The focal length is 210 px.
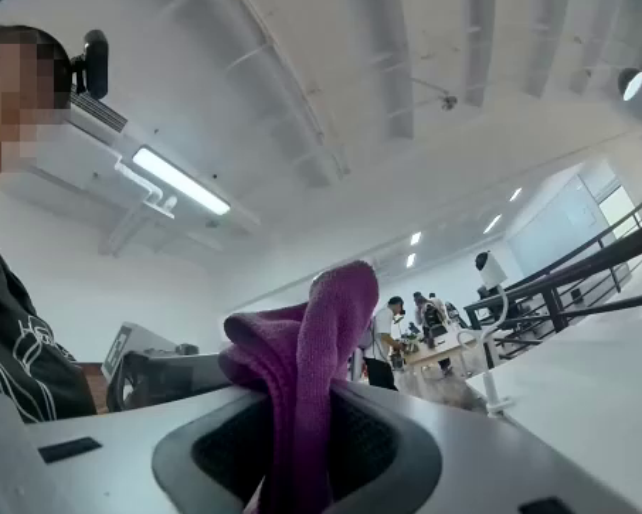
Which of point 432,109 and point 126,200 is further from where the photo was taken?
point 432,109

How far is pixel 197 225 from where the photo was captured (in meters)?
2.963

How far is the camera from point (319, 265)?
3209 mm

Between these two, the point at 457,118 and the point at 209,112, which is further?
the point at 457,118

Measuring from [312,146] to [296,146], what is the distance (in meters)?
0.213

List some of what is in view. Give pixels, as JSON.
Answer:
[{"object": "cloth", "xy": [315, 346]}]

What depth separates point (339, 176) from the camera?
330.0 centimetres

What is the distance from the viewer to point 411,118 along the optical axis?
9.111 feet

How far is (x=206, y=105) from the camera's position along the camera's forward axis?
1865 millimetres

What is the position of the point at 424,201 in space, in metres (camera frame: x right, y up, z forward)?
(1.543, 0.835, 3.027)

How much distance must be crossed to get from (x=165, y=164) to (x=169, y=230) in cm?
155.9

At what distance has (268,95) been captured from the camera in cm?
201.7

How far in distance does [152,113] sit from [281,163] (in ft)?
5.620

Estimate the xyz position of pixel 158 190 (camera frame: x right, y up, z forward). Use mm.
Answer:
(-1642, 717, 1793)

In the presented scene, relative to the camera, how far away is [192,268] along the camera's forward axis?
348.4 centimetres

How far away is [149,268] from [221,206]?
5.627ft

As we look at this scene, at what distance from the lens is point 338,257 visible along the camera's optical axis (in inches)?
124.29
